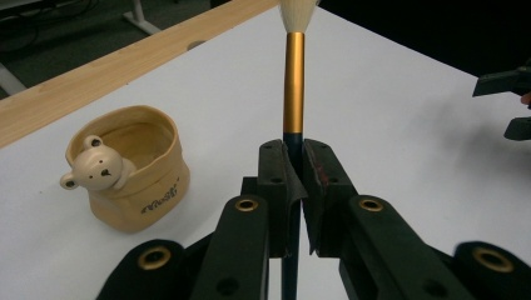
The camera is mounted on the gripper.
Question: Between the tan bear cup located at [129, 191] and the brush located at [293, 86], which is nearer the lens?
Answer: brush

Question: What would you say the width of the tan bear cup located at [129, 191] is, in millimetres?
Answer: 94

